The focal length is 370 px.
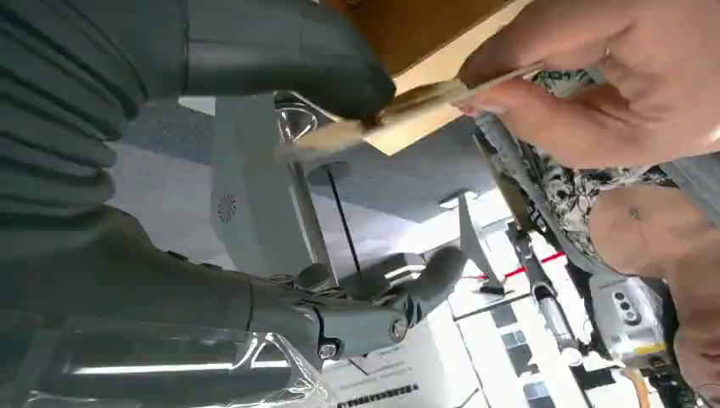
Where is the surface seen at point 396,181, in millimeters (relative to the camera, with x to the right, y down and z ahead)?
(277, -191, 2819)

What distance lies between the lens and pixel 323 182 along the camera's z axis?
7.951 feet

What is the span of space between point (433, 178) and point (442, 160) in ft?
1.02

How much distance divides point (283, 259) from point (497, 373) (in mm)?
5113

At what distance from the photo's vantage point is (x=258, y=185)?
45.84 inches

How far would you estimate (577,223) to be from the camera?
66.5 centimetres

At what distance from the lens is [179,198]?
201.9 cm

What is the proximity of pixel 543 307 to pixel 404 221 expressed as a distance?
7.437 ft

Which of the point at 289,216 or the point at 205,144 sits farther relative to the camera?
the point at 205,144

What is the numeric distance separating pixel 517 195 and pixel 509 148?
1.54 m

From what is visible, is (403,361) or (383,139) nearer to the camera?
(383,139)

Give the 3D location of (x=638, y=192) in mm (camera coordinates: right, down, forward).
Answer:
(444, -22, 580)

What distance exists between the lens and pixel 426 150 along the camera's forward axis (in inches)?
98.17

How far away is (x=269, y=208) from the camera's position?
1156mm

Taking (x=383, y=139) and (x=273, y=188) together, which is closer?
(x=383, y=139)

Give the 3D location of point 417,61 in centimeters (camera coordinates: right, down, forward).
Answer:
(3.2, -8.2, 20.7)

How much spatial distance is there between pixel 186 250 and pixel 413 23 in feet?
9.45

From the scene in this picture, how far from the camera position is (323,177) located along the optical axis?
235.5 cm

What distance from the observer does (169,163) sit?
1704 mm

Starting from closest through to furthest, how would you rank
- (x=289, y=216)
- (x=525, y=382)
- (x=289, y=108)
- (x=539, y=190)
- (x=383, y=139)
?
(x=383, y=139), (x=539, y=190), (x=289, y=216), (x=289, y=108), (x=525, y=382)

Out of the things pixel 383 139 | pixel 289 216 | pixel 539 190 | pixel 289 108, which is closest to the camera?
pixel 383 139

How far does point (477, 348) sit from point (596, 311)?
13.884 feet

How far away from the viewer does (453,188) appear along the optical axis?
3.44 metres
